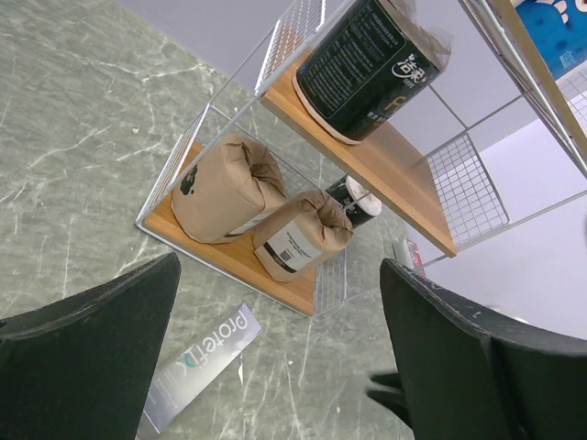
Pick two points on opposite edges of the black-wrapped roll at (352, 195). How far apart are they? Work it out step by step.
True size ~ 9.5 cm
Opposite edges: (340, 179), (370, 219)
Size in the image = sqrt((370 - 340)**2 + (219 - 179)**2) = 50 px
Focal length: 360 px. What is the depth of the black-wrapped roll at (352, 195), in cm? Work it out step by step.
Depth = focal length * true size / size in the image = 360 * 9.5 / 50 = 68.4 cm
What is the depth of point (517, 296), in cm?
81.9
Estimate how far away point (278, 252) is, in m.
0.510
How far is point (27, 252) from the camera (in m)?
0.344
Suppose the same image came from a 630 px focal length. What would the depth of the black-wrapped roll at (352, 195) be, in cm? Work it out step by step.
Depth = focal length * true size / size in the image = 630 * 9.5 / 50 = 119.7 cm
